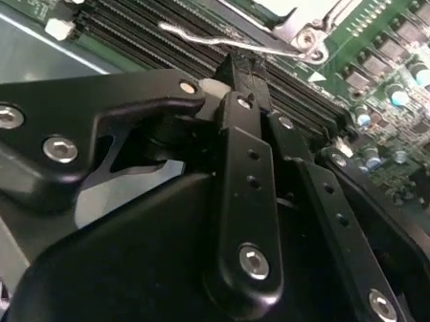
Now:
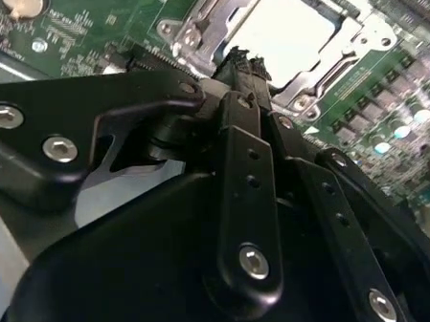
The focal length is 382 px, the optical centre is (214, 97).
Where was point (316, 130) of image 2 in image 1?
[322, 77]
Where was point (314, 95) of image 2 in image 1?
[322, 28]
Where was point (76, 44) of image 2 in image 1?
out of view
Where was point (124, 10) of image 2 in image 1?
out of view
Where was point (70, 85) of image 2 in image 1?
on the gripper
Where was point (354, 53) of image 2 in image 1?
out of view
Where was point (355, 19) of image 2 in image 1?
out of view
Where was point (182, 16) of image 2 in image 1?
out of view
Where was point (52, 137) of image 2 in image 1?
on the gripper
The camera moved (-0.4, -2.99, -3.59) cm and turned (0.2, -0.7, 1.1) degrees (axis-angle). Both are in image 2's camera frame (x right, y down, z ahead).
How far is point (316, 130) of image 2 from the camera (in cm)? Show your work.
In image 1: (322, 77)
Lens distortion: small
Corrected for the turn = (322, 77) rotated by (-0.2, 0.7, -1.1) degrees = (327, 76)
Disparity in y = 76 − 130 = -54 px
Pixels from centre = 76 − 97 = -21 px
Depth = (focal length × move down − pixels from centre × move ahead) ÷ disparity = (382 × (-2.99) − (-21) × (-3.59)) ÷ (-54) = (-1142.18 − 75.39) ÷ (-54) = -1217.57 ÷ (-54) = 22.5 cm
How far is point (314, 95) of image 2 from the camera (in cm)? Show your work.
In image 1: (322, 28)
Lens distortion: small
Corrected for the turn = (322, 28) rotated by (-0.2, 0.7, -1.1) degrees = (326, 27)
Disparity in y = 27 − 95 = -68 px
Pixels from centre = 27 − 97 = -70 px
Depth = (focal length × move down − pixels from centre × move ahead) ÷ disparity = (382 × (-2.99) − (-70) × (-3.59)) ÷ (-68) = (-1142.18 − 251.3) ÷ (-68) = -1393.48 ÷ (-68) = 20.5 cm
